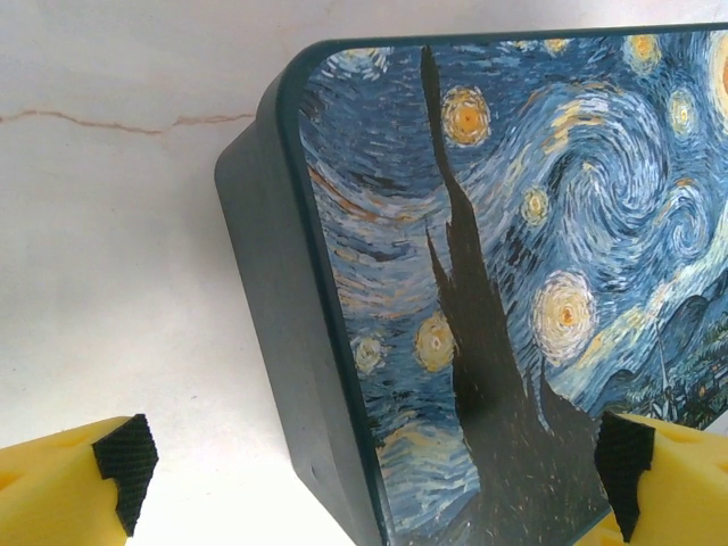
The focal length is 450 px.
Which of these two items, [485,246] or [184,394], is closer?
[485,246]

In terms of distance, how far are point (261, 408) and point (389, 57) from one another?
116 millimetres

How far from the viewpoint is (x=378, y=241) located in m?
0.084

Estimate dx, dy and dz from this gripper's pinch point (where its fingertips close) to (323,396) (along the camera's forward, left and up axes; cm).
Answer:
(0.2, 1.0, 0.8)

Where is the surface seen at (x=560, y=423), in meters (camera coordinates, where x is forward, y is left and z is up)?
(0.111, -0.049, -0.038)

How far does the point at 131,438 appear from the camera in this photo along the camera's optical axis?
0.087 m

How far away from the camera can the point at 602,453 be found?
93 mm

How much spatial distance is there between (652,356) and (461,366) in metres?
0.073

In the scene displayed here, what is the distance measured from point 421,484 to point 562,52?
0.104 meters

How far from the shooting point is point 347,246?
8.1 cm

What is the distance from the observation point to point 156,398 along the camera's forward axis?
13.4cm

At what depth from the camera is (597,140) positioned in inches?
4.50

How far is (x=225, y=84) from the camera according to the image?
0.462ft

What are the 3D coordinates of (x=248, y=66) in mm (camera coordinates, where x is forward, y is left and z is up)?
(144, 38, 67)

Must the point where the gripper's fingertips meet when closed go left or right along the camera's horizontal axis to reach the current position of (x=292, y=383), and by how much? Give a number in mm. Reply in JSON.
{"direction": "left", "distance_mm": 21}

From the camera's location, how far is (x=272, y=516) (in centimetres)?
15.3

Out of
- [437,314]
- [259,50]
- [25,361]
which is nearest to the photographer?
[437,314]

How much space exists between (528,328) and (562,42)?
69mm

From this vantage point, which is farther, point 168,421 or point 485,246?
point 168,421

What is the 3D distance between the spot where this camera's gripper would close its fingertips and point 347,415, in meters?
0.013

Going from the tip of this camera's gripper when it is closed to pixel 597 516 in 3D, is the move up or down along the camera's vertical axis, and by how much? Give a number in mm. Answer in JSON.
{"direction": "down", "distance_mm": 31}

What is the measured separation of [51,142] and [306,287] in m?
0.089

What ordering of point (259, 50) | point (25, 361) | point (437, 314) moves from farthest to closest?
1. point (259, 50)
2. point (25, 361)
3. point (437, 314)

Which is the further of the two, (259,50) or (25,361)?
(259,50)

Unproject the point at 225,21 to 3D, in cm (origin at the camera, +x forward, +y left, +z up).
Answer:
(14.0, 4.4, 7.9)

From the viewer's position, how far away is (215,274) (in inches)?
5.56

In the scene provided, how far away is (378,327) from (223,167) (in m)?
0.071
